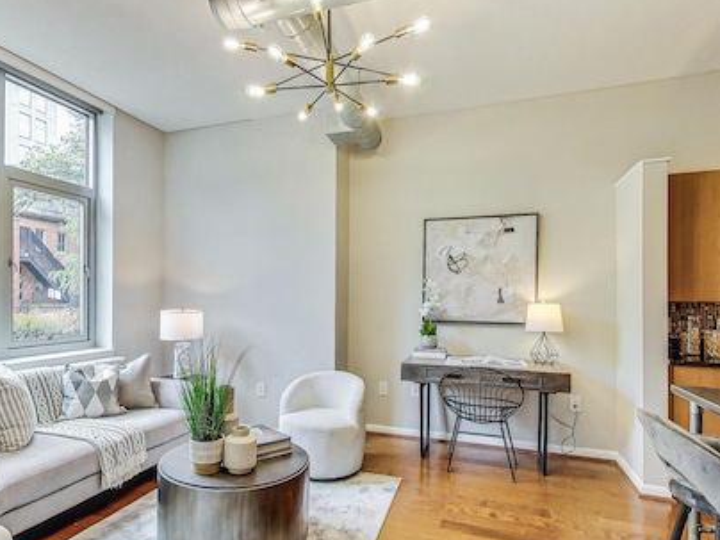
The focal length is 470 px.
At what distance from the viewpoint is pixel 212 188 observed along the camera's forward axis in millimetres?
4779

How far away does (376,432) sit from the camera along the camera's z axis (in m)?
4.54

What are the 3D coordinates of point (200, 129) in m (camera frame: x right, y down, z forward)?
(-1.67, -1.43, 4.85)

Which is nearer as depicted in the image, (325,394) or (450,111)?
(325,394)

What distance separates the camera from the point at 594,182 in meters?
4.33

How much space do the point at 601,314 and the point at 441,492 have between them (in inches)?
82.7

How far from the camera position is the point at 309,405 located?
147 inches

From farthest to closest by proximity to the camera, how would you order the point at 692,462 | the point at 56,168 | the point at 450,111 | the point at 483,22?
the point at 450,111 → the point at 56,168 → the point at 483,22 → the point at 692,462

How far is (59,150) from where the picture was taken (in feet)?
12.9

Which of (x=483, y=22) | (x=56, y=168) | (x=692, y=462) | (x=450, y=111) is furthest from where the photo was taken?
(x=450, y=111)

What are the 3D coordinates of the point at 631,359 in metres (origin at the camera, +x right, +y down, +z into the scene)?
(2.00, 0.69, 3.76)

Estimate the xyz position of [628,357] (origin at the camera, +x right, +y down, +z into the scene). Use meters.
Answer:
(2.03, 0.70, 3.85)

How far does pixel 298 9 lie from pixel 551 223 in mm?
2859

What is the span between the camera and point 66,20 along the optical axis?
2.94 m

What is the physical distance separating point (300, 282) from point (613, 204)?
276 centimetres

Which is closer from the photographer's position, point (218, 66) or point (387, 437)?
point (218, 66)

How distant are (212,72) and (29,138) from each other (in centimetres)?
160

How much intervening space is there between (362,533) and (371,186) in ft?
10.6

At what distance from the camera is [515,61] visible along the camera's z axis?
3.78 metres

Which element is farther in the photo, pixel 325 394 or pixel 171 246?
pixel 171 246

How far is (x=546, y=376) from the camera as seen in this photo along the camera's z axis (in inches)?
149

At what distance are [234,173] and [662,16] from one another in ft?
11.4

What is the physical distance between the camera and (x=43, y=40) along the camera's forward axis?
10.3 ft
